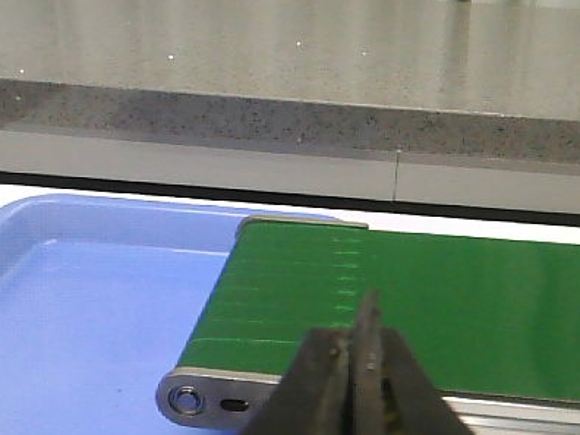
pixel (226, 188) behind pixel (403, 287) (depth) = 27 cm
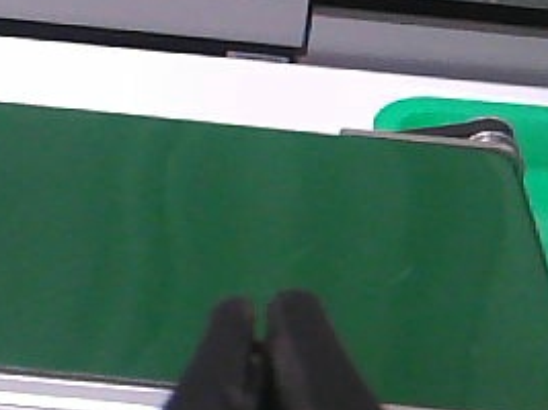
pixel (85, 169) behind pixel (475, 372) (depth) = 7 cm
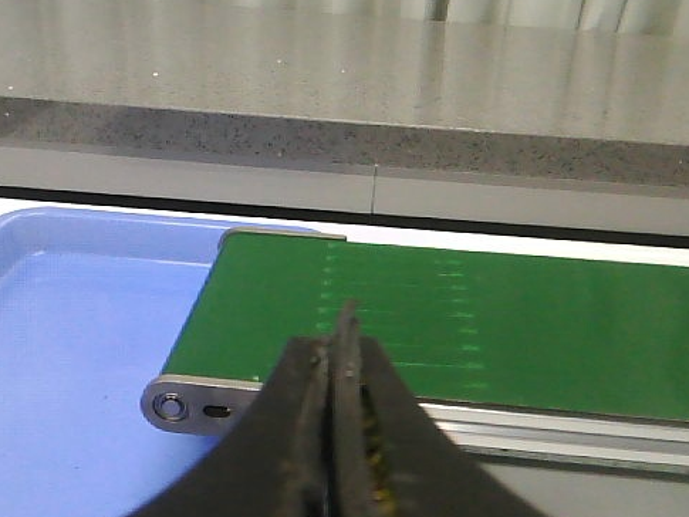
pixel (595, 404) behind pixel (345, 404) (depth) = 21 cm
